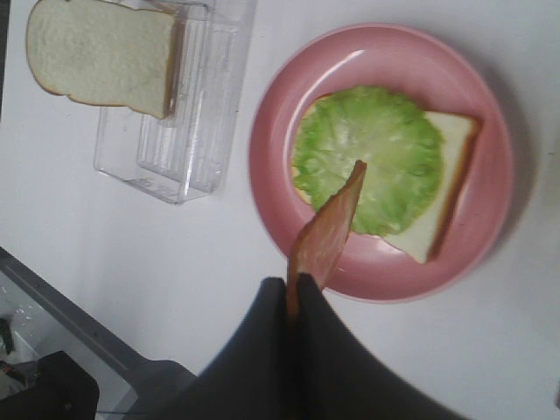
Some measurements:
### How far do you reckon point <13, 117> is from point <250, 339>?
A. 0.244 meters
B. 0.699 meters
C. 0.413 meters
B

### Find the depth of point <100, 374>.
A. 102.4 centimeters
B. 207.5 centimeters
A

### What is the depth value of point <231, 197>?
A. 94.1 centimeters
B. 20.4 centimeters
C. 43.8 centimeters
C

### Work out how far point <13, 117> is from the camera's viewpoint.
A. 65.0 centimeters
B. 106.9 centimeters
A

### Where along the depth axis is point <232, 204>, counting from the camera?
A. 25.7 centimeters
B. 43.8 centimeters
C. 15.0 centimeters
B

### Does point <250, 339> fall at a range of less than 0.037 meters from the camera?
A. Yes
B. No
B

